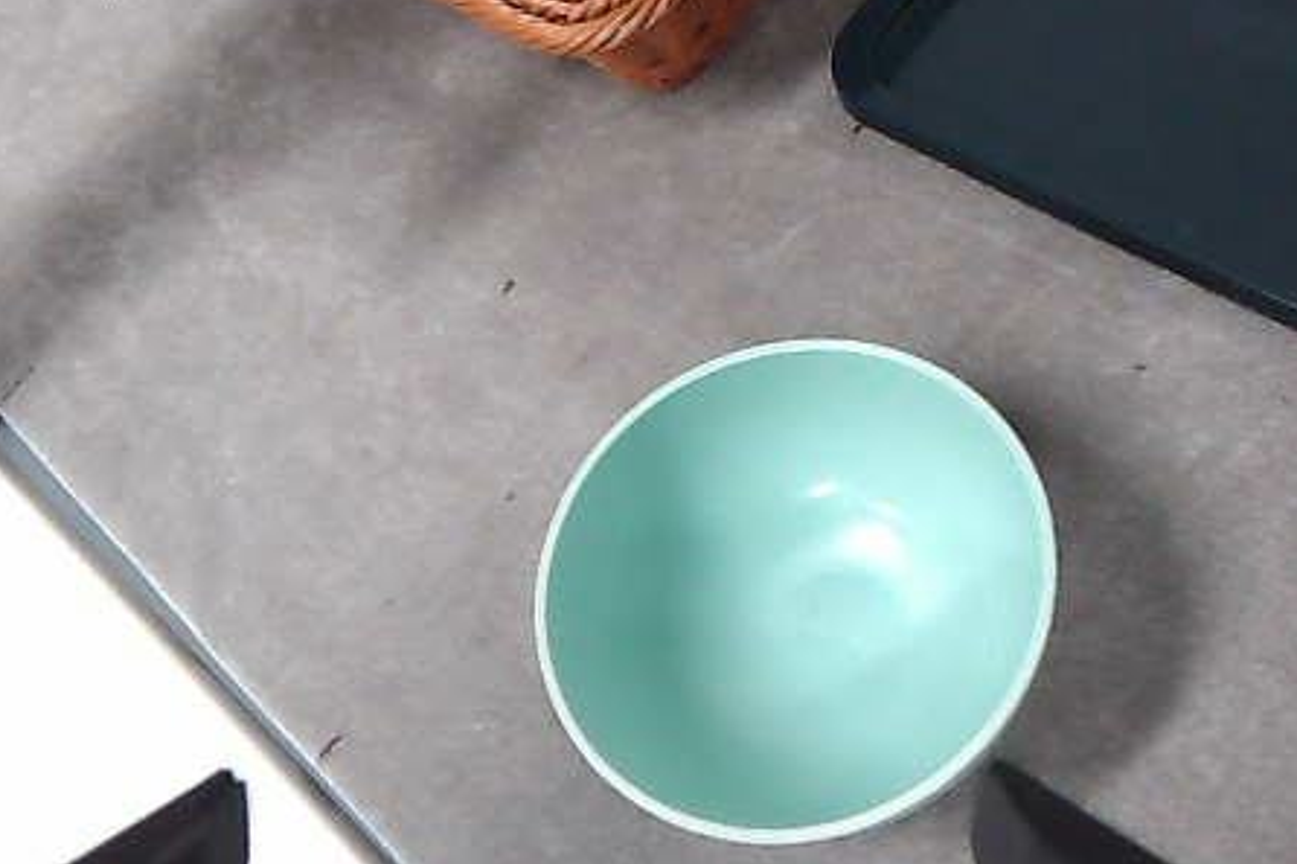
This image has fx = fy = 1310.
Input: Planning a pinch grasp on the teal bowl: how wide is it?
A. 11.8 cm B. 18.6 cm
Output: A
